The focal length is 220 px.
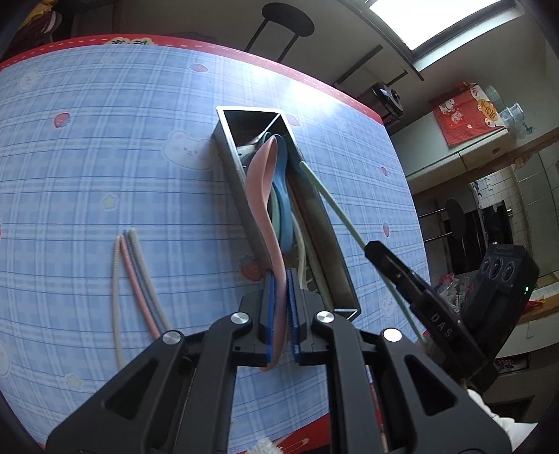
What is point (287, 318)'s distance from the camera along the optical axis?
111 mm

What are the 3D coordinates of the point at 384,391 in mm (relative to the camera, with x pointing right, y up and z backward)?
(35, -55, -50)

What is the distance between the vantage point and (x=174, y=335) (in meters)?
0.066

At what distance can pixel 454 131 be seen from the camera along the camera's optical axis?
3.750 ft

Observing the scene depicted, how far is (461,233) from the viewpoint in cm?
98.2

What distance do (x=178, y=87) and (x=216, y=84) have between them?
6.2 centimetres

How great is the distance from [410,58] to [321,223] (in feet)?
5.755

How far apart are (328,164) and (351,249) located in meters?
0.146

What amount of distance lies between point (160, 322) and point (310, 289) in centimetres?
17.8

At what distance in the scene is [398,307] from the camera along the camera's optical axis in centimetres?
36.0

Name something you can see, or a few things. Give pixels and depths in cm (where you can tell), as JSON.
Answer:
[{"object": "tray", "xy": [228, 145], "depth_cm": 20.7}, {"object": "bench", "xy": [289, 18]}, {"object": "pink spoon", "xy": [260, 187], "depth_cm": 12.1}]

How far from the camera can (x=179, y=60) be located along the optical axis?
9.57 inches

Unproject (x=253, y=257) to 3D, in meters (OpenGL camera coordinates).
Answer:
(-0.029, -0.034, -0.233)

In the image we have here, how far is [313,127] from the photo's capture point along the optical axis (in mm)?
359

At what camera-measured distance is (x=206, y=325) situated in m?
0.187

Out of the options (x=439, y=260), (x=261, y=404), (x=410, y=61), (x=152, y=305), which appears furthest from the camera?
(x=439, y=260)

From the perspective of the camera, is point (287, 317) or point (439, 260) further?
point (439, 260)

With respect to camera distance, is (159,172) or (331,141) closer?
(159,172)
